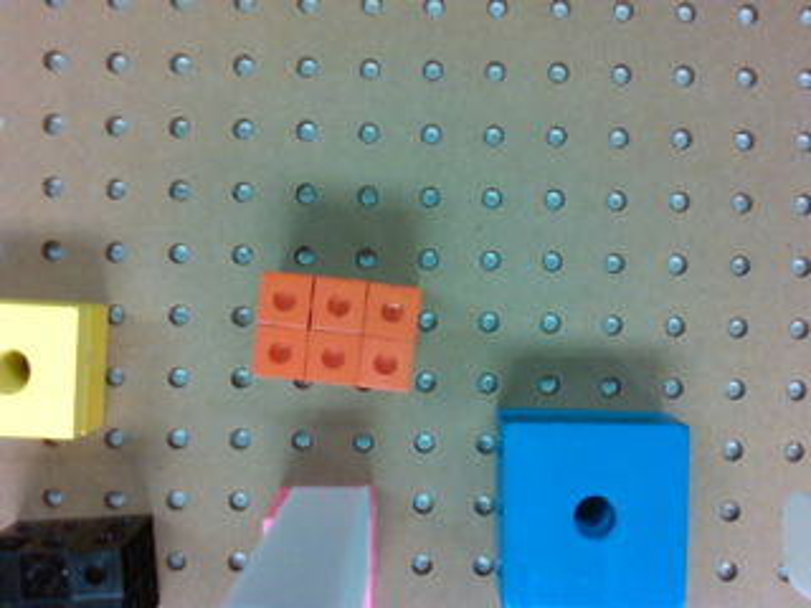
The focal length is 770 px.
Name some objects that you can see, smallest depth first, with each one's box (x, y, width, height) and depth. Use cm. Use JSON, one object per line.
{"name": "orange block", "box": [256, 271, 58, 58], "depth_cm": 28.2}
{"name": "orange block", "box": [304, 329, 56, 56], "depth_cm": 28.2}
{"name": "orange block", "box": [253, 324, 56, 56], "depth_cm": 28.3}
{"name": "orange block", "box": [312, 276, 55, 58], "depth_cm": 28.3}
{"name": "orange block", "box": [357, 337, 59, 56], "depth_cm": 28.3}
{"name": "orange block", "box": [365, 284, 56, 58], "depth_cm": 28.4}
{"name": "black block", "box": [0, 517, 160, 91], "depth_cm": 28.5}
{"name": "yellow cube", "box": [0, 299, 109, 139], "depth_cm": 28.8}
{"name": "blue cube", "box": [497, 408, 192, 200], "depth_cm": 31.2}

